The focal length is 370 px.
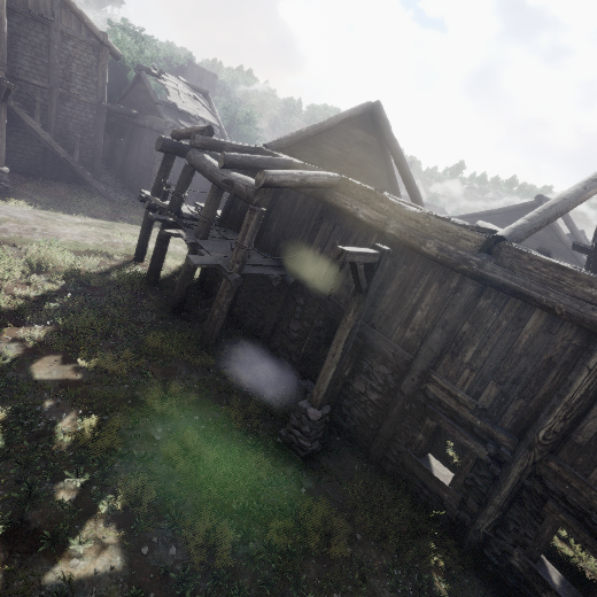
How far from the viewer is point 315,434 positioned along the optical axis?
779 cm

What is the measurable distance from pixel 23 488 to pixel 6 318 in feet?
17.7

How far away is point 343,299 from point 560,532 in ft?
24.3

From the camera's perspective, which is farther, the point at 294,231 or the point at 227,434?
the point at 294,231

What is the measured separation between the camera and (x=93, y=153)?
22.6m

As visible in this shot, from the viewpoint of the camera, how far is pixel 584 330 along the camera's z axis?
6.10 metres

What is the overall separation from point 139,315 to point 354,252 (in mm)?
8172

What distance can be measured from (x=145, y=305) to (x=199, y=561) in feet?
27.8

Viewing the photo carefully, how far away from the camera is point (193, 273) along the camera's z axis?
38.8 feet

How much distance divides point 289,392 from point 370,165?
11759 mm

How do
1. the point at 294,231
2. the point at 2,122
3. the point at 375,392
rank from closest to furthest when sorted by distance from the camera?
the point at 375,392
the point at 294,231
the point at 2,122

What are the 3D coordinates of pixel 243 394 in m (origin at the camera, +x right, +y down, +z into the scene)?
(-1.41, 2.48, 9.34)

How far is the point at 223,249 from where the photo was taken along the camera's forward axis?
1118 centimetres

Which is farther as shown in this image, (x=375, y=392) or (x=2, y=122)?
(x=2, y=122)

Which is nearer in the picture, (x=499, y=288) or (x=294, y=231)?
(x=499, y=288)

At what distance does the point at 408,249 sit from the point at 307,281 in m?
3.21

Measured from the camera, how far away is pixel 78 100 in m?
21.0

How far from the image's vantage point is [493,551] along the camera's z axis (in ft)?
22.0

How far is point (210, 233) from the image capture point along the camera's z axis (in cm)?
1225

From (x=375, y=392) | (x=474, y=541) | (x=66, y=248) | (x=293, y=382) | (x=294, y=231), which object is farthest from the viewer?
(x=66, y=248)

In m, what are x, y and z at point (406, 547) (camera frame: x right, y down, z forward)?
(1.99, 4.57, 6.60)

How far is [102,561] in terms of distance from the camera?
4.81 meters

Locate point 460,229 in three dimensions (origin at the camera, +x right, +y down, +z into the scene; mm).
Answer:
(3350, -1425, 7743)
